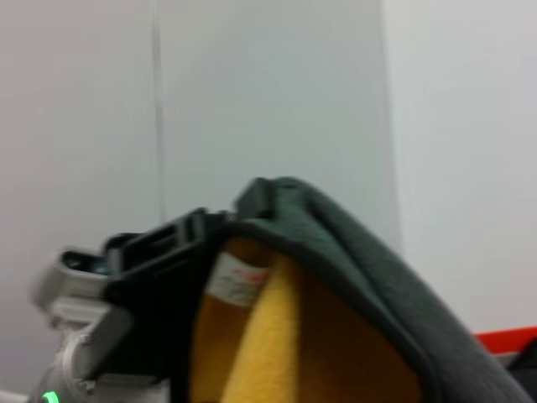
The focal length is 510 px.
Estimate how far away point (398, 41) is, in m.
0.841
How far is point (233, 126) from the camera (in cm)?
76.5
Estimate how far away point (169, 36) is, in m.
0.752
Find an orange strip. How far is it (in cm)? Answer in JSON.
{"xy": [513, 340], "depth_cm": 54.1}
